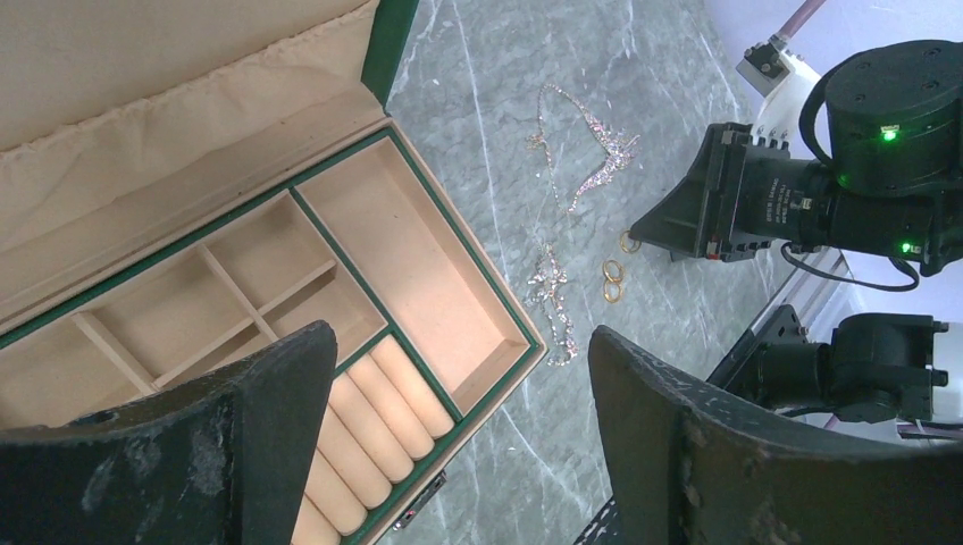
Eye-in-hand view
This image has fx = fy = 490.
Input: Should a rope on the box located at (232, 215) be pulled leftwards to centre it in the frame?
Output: no
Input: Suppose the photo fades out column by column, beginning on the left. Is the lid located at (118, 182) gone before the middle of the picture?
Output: yes
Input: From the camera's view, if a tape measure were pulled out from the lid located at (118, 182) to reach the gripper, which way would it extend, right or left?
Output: right
